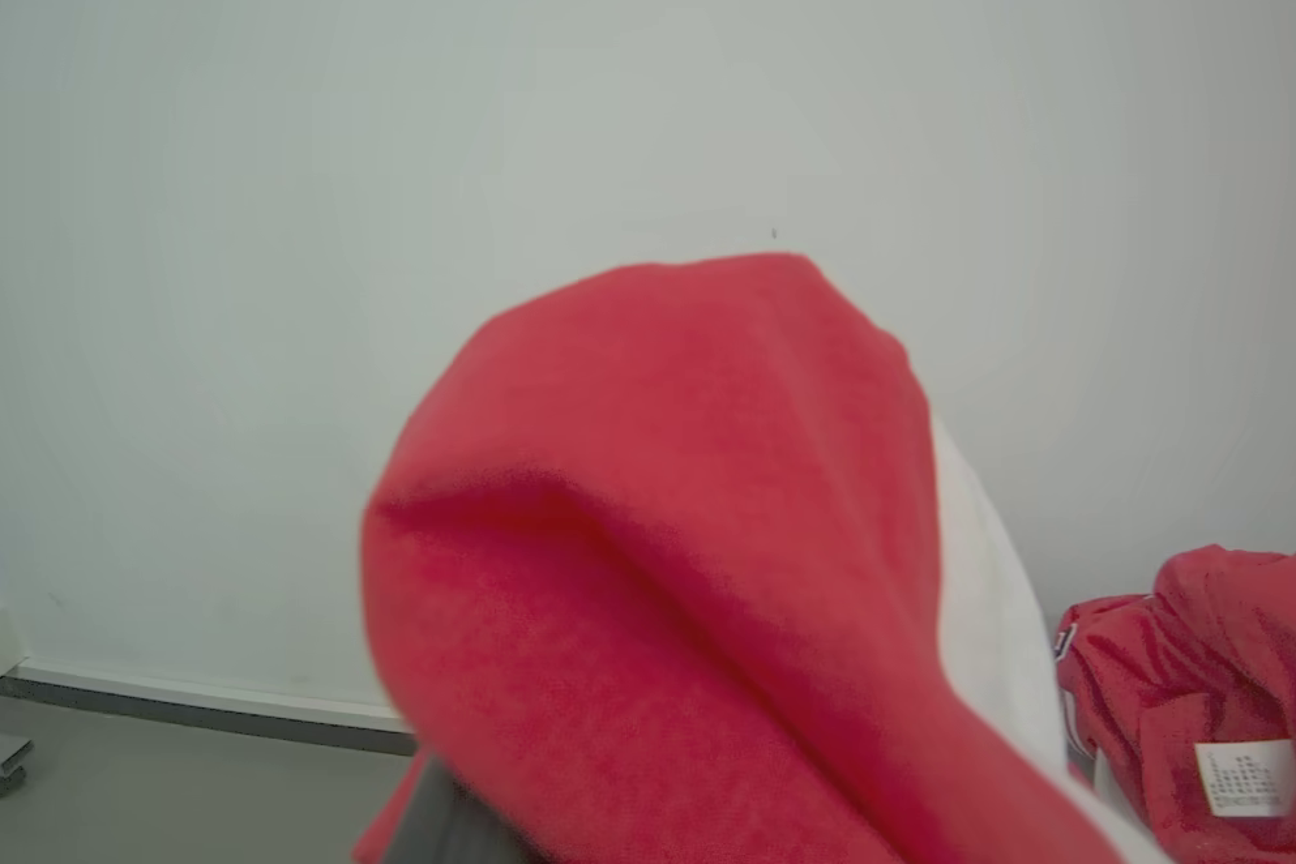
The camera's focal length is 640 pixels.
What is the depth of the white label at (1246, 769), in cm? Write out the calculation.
Real size ~ 2.7 cm
Edges: (1245, 742), (1249, 818)
Size in pixels = sqrt((1249 - 1245)**2 + (818 - 742)**2) = 76 px
Distance from the camera = focal length * real size / size in pixels = 640 * 2.7 / 76 = 22.7 cm
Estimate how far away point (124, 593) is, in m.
0.784
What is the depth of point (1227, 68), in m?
0.405
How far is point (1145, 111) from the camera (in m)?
0.425
